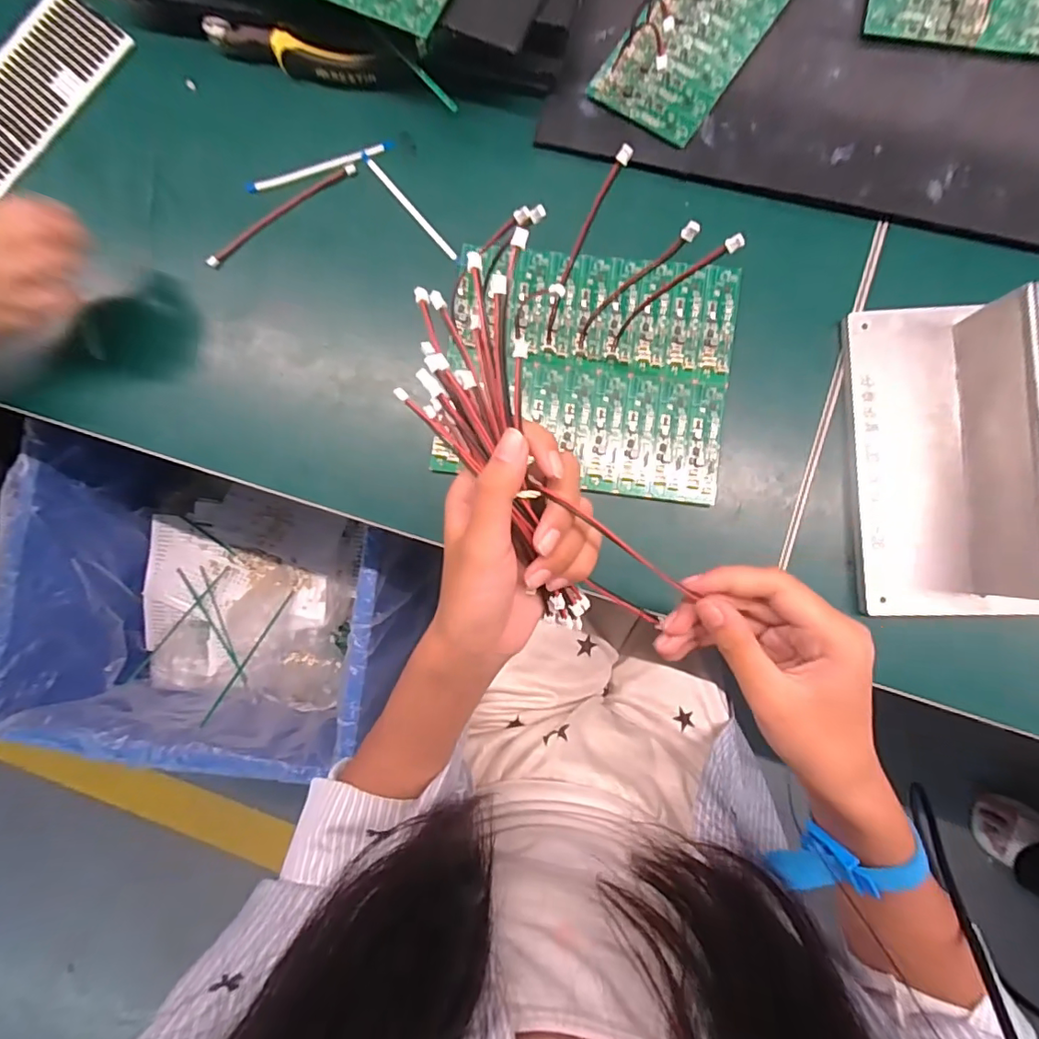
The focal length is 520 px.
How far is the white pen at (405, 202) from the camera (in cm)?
39.4
